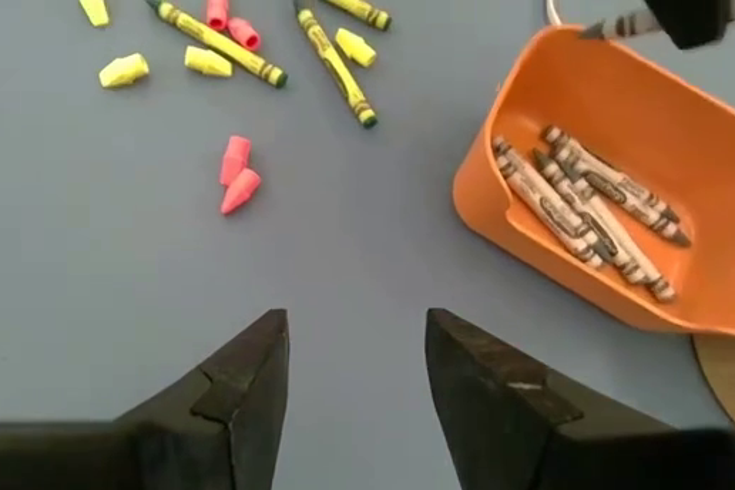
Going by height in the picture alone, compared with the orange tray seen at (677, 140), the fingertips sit lower.
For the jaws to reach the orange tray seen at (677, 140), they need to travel 17 centimetres right, 3 centimetres up and 15 centimetres forward.
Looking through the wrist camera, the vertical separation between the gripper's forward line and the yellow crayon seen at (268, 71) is 6 centimetres up.
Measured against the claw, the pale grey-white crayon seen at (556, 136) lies right.
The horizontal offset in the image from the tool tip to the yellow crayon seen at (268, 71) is 4 centimetres left.
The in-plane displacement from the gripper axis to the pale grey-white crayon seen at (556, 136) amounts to 12 centimetres right and 3 centimetres up.
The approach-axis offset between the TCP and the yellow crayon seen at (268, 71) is 18 centimetres.
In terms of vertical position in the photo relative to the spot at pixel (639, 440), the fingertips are further up.
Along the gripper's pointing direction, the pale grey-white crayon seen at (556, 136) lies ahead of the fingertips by 16 centimetres.
